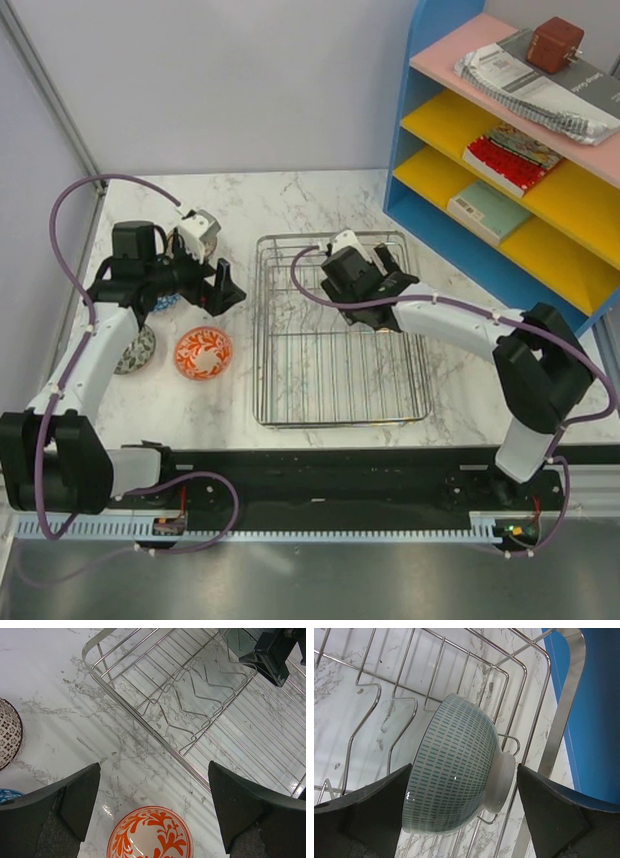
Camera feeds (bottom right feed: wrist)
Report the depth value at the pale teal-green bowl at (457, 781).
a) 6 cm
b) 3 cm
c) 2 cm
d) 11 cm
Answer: d
